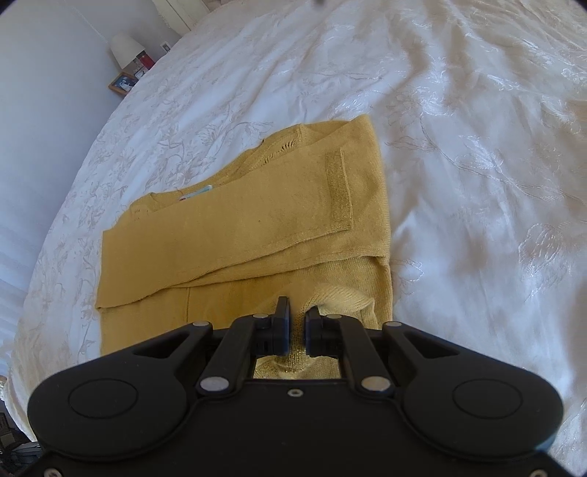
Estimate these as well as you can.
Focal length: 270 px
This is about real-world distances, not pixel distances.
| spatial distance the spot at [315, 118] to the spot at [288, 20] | 51.3 cm |
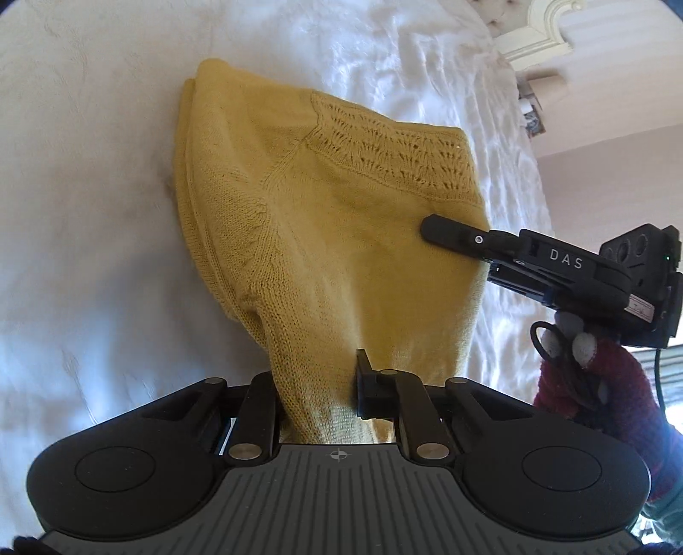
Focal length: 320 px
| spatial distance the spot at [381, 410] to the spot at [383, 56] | 40.2 cm |
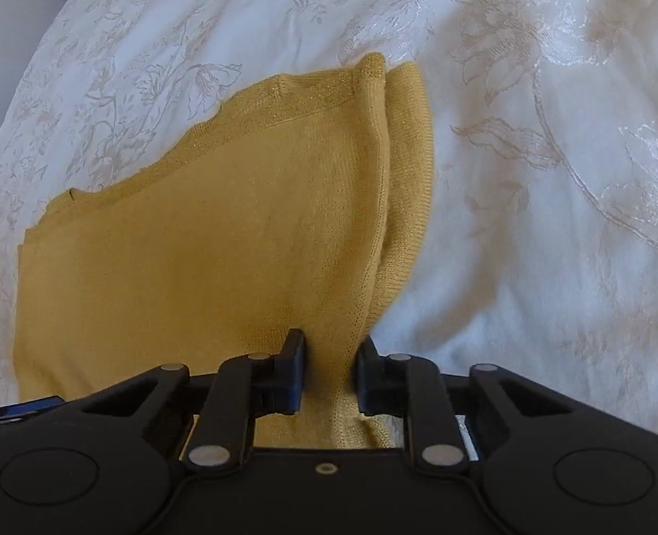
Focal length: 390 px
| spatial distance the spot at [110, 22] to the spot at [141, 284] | 51.5 cm |
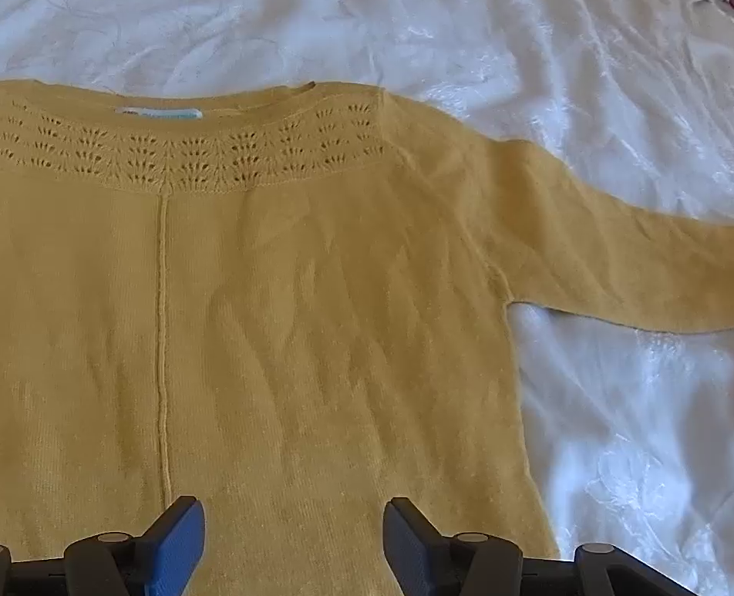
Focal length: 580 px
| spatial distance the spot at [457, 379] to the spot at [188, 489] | 15.4 cm |
